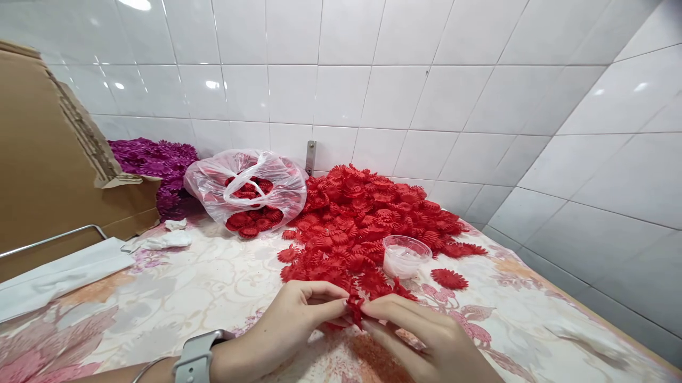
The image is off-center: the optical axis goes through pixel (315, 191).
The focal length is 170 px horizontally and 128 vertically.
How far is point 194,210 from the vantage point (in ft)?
1.503

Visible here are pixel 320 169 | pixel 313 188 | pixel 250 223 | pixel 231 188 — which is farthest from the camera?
pixel 320 169

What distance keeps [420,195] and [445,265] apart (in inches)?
9.58

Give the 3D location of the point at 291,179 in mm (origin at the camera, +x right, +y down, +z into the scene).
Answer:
(-60, -42, 430)

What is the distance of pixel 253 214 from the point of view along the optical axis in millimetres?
409

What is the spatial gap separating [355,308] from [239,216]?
1.007 ft

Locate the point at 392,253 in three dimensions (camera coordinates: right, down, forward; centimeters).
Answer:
(12.7, 13.3, 27.5)

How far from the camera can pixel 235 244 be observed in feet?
1.118

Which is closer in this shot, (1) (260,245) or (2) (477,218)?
(1) (260,245)

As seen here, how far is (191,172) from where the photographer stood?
1.261ft

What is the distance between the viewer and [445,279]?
27.2cm

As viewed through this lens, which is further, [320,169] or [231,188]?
[320,169]

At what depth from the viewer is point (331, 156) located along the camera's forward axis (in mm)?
590

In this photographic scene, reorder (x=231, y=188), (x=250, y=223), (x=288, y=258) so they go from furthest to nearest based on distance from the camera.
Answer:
1. (x=250, y=223)
2. (x=231, y=188)
3. (x=288, y=258)

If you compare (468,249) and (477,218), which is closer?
(468,249)

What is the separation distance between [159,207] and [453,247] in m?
0.658

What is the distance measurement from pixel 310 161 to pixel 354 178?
0.244 metres

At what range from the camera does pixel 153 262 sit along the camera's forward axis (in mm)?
291

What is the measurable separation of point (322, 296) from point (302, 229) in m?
0.202

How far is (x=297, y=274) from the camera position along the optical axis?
0.251 metres

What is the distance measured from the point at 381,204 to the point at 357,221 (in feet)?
0.287

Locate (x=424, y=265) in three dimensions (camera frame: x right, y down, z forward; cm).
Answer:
(20.3, 17.9, 31.2)

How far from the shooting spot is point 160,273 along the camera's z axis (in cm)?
26.7
